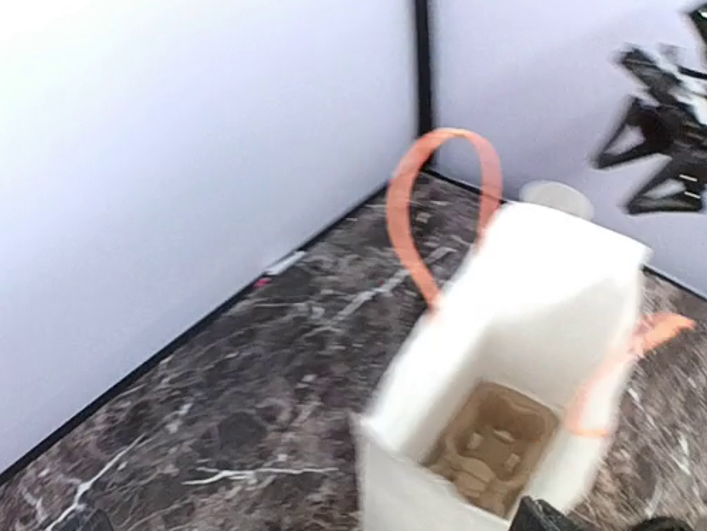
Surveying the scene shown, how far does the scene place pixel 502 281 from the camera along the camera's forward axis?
0.389m

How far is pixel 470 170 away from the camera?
0.910 meters

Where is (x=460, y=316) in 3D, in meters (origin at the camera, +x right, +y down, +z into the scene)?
(0.072, 0.034, 0.321)

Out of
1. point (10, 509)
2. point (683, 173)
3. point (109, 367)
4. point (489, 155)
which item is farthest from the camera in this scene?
point (489, 155)

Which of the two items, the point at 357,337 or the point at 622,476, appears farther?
the point at 357,337

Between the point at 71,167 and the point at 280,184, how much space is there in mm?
314

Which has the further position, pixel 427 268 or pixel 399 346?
pixel 427 268

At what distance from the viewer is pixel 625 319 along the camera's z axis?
315 mm

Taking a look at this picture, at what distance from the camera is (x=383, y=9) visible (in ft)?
2.324

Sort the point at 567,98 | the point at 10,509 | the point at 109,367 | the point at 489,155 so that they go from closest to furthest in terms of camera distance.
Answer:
the point at 10,509, the point at 109,367, the point at 567,98, the point at 489,155

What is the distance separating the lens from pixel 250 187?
0.655m

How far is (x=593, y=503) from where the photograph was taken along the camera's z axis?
42.3 cm

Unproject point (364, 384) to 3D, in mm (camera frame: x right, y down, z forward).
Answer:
(14, 140, 562)

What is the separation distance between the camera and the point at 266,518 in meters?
0.444

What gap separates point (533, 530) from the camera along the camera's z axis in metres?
0.085

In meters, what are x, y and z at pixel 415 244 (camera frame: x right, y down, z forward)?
(0.094, -0.032, 0.739)

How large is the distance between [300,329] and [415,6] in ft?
1.877

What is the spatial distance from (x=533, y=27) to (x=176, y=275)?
644mm

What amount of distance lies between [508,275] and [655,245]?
1.641 ft

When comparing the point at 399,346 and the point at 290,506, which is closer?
the point at 290,506

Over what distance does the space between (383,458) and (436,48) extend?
2.458 feet

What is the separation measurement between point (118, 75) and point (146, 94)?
0.136ft

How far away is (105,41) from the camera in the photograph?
416mm
